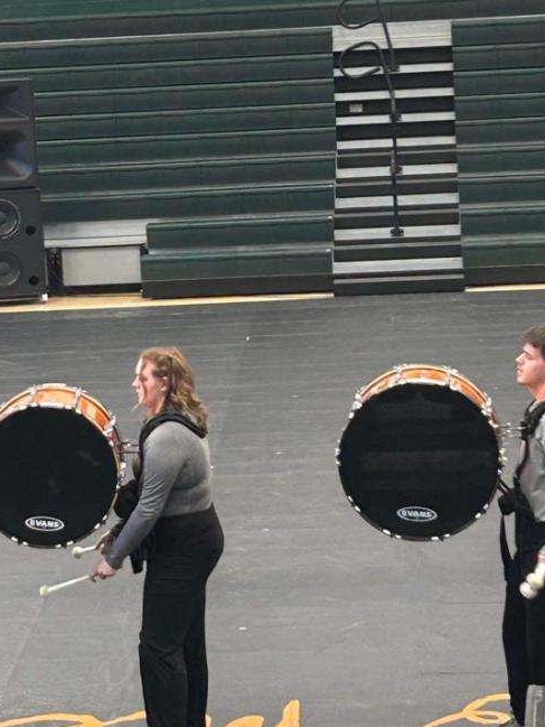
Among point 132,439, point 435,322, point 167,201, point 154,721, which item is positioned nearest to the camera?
point 154,721

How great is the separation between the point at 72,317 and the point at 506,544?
28.1 ft

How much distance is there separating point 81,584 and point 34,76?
9168 millimetres

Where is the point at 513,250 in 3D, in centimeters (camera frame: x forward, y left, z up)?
(1468, -199, 94)

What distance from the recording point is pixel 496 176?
50.6 ft

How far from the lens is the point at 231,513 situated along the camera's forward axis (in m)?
8.72

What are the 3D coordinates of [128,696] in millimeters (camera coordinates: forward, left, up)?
(6574, 534, -1225)

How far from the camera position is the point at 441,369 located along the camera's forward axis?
5999 mm

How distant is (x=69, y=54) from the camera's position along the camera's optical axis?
16.2 m

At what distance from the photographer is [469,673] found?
6.64 m

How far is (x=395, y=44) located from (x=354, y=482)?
11.1m

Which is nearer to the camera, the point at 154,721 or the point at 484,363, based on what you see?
the point at 154,721

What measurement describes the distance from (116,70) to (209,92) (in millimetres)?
902

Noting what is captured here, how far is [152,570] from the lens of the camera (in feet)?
19.4

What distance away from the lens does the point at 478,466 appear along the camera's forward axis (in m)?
5.92

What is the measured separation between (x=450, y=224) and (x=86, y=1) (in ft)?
14.7

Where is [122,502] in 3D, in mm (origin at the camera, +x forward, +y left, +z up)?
(5982, 507, -468)

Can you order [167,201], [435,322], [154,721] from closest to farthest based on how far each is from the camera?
1. [154,721]
2. [435,322]
3. [167,201]

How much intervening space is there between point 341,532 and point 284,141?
7.94 meters

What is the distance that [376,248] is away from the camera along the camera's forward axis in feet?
48.5

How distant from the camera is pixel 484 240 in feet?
48.6

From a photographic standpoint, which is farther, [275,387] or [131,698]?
[275,387]

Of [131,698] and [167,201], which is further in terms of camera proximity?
[167,201]
